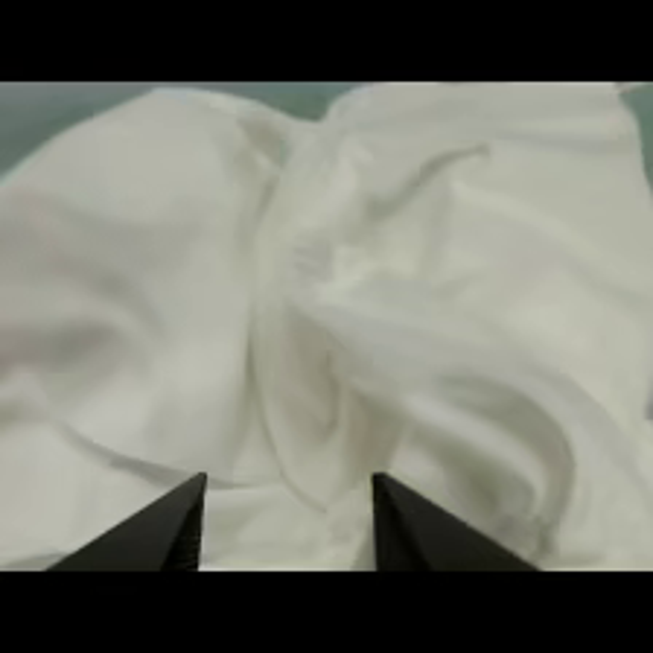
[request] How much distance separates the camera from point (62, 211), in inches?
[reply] Maybe 10.2 inches.
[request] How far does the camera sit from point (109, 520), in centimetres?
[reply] Somewhere near 27.3 centimetres.
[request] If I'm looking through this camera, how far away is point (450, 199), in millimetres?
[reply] Around 276 millimetres.
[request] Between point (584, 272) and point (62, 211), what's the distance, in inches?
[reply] Estimated: 8.3 inches.
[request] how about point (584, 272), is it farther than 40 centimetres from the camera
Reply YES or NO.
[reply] NO.
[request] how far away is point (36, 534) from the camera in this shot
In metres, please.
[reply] Somewhere near 0.272 metres.
